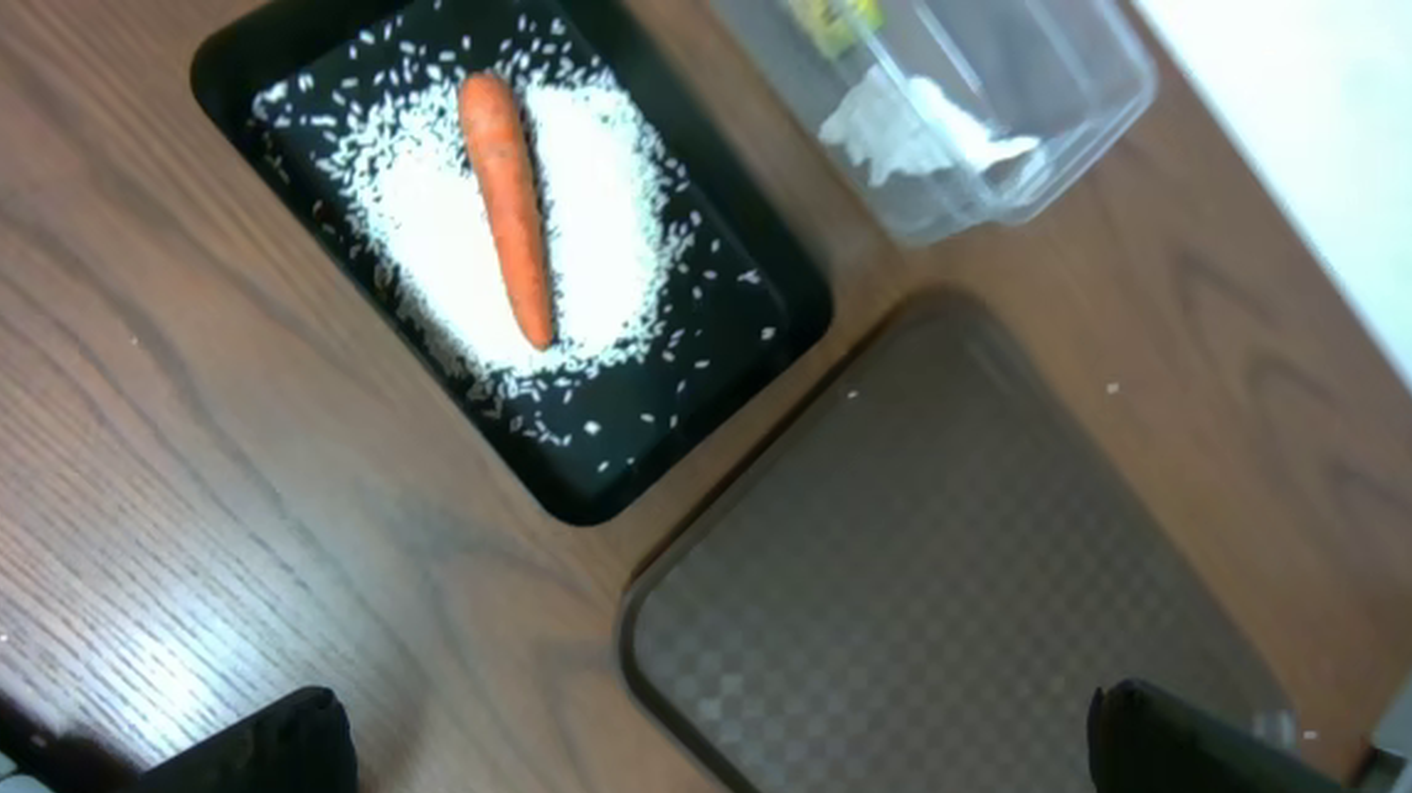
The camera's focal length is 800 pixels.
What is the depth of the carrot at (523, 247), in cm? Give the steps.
Real size ≈ 13.0 cm
Endpoints: (478, 75), (549, 342)
Size in the image = √((549 - 478)² + (342 - 75)²) = 276 px
Depth = focal length · real size / size in the image = 800 · 13.0 / 276 = 37.7 cm
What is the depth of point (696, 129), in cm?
41.6
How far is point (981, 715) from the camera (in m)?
0.478
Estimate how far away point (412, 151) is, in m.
0.394
